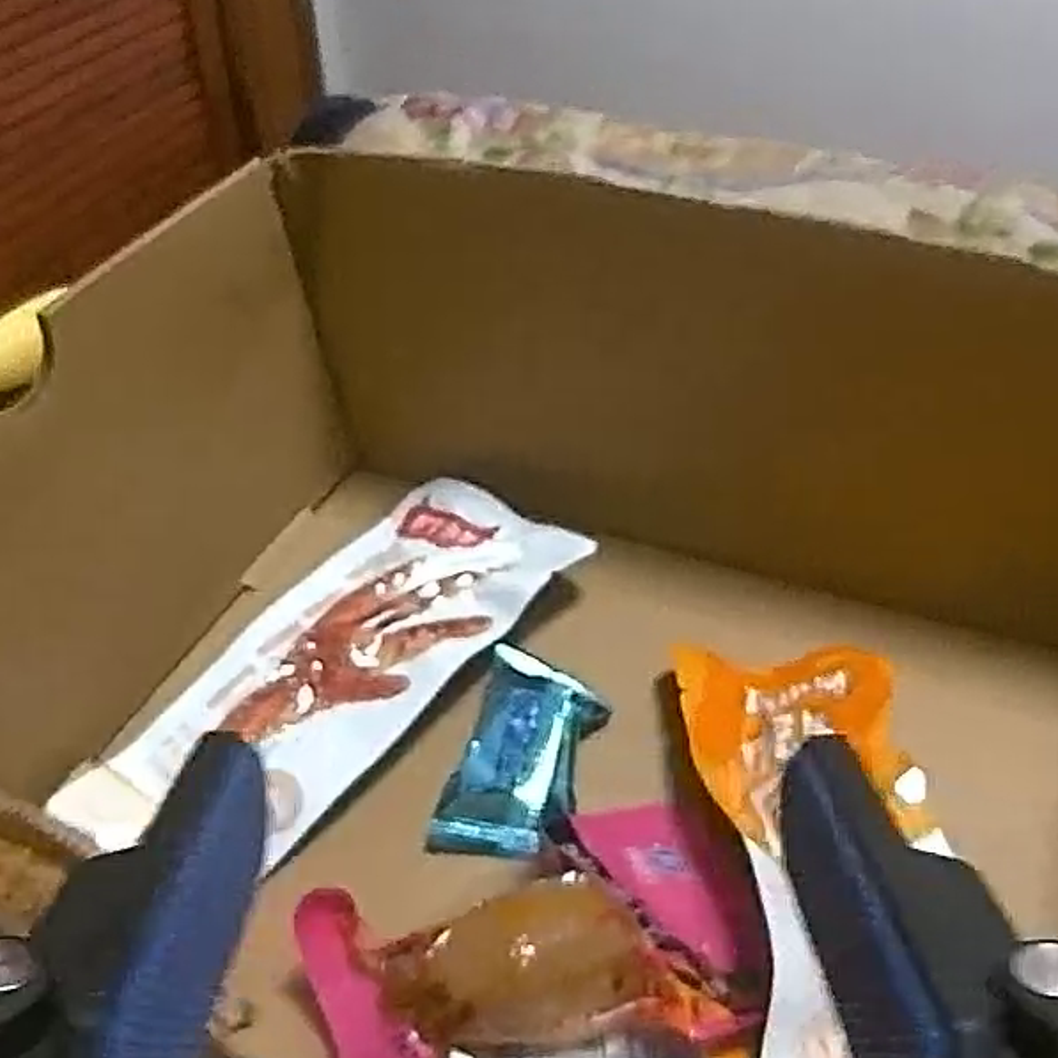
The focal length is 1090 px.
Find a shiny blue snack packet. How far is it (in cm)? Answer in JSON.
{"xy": [505, 787], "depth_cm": 27.8}
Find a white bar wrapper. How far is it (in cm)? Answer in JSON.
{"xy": [357, 653], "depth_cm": 30.5}
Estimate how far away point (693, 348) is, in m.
0.310
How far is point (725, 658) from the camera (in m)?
0.315
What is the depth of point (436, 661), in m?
0.305
